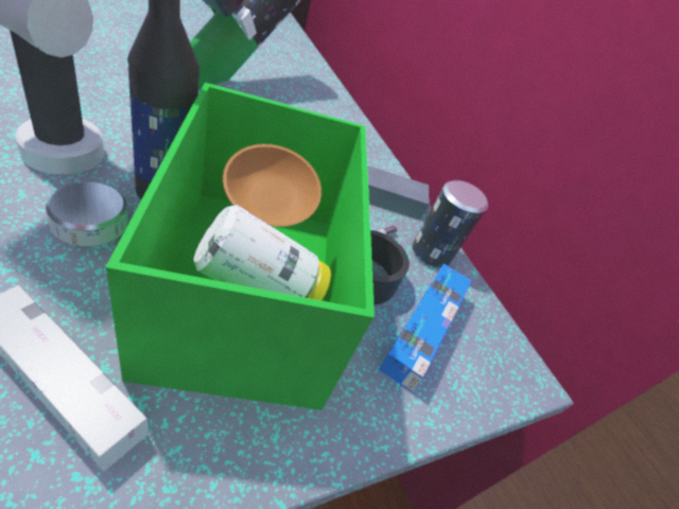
<question>What distance separates the bottle @ (231, 40) from the camera? A rough figure will do.</question>
<answer>approx. 749 millimetres</answer>
<question>What's the 3D distance the bottle @ (231, 40) to the can @ (449, 224)? A rough figure will do.</question>
<answer>approx. 485 millimetres</answer>
<question>How far is the surface at (511, 410) from where the picture was taken? A rough figure will do.</question>
<answer>approx. 530 millimetres</answer>
<question>Compute the depth of the can @ (449, 224) in camera coordinates. A rough figure will do.</question>
<answer>approx. 607 millimetres</answer>
